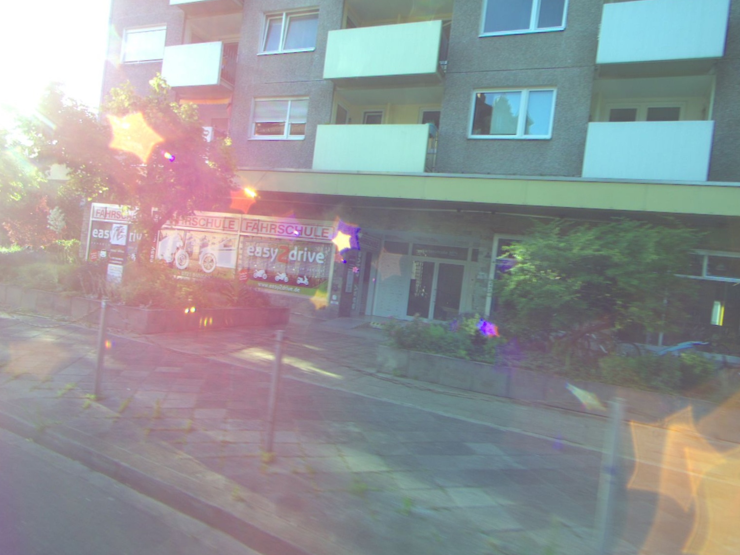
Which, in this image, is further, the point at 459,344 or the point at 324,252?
the point at 324,252

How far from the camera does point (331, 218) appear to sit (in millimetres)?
14997

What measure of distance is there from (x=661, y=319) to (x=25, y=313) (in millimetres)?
11148

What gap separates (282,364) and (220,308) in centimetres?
392

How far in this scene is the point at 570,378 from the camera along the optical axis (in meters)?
6.31

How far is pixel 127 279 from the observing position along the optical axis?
10.1 m

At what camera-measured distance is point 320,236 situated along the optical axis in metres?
15.2

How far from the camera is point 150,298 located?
933 centimetres

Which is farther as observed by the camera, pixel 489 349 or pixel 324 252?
pixel 324 252

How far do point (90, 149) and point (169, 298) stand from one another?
198 inches

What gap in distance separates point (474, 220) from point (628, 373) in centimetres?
755

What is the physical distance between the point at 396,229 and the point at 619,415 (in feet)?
29.3

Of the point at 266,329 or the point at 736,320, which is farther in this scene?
the point at 736,320

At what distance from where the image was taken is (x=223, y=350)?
7981 millimetres

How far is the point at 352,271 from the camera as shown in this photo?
15.1 meters

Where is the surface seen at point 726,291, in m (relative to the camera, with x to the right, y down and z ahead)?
(11.87, 0.45, 15.54)

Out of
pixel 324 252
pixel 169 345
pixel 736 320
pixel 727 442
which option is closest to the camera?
pixel 727 442

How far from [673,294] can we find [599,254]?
1091 mm

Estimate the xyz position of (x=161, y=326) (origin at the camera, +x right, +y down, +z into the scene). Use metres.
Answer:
(-3.79, 0.86, 8.96)

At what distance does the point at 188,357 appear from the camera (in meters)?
7.25

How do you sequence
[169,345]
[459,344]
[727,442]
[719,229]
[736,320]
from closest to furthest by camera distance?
[727,442], [459,344], [169,345], [719,229], [736,320]

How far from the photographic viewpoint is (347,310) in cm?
1520

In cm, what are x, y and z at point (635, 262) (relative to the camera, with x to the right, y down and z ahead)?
(361, -20, 642)
